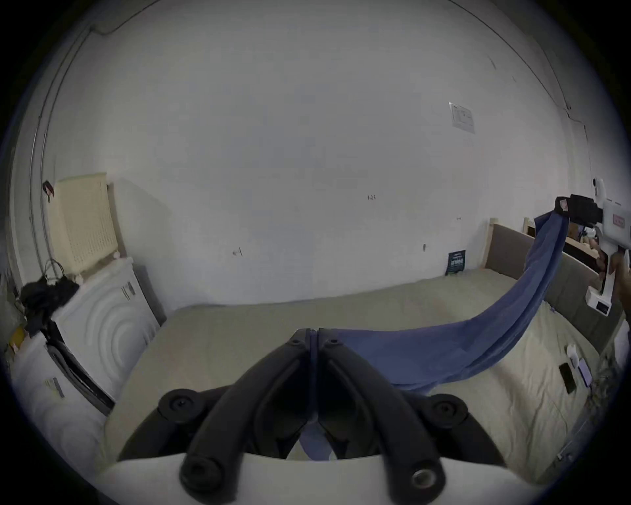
Question: How far back from the lens is the surface at (x=387, y=329)? In centimetres, please.
Answer: 64.3cm.

Question: Depth of the surface at (x=243, y=298) from the viewer? In centimetres, please.
Answer: 89.9cm.

Question: From where this photo was taken, how far away is the surface at (x=194, y=378)? In centimetres, please.
Answer: 43.7cm.

Question: Please report the distance between the lens and the surface at (x=406, y=265). In centimetres, please.
Answer: 95.3cm.

Question: depth from camera for the surface at (x=428, y=109)
In centimetres, please.
Answer: 66.2cm.

